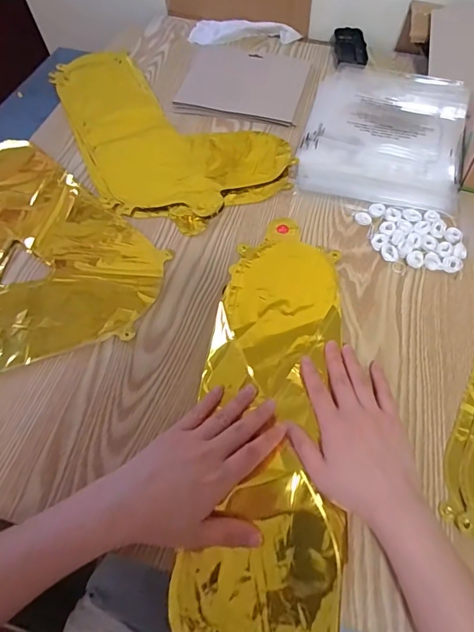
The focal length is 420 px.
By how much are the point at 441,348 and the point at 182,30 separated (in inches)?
28.19

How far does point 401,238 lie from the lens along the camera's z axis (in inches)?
19.36

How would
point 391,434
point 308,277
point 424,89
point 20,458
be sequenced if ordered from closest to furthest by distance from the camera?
point 391,434 < point 20,458 < point 308,277 < point 424,89

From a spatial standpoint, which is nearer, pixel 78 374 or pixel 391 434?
pixel 391 434

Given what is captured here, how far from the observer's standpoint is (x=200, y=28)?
0.70m

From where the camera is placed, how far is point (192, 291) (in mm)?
487

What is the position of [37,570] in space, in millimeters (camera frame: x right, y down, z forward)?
(-138, 171, 351)

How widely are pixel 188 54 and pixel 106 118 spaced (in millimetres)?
211

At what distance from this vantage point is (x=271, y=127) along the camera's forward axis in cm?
59.9

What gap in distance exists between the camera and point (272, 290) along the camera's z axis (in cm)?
48.0

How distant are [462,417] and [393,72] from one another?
0.56 m

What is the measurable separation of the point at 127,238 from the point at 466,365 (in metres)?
0.41

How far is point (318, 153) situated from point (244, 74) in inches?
9.30

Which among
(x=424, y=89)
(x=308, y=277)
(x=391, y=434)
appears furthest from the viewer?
(x=424, y=89)

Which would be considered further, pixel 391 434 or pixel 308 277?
pixel 308 277

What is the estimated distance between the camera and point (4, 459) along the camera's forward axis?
1.396 ft

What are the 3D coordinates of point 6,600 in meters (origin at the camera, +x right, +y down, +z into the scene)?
(-0.157, 0.189, 0.351)

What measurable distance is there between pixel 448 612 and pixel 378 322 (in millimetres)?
236

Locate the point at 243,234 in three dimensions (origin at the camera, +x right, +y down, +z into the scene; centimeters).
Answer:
(0.9, -10.5, 51.6)

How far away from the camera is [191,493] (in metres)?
0.37

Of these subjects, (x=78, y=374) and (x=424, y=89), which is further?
(x=424, y=89)

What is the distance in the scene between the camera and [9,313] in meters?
0.49

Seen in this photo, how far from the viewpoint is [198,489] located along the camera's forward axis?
0.37 m
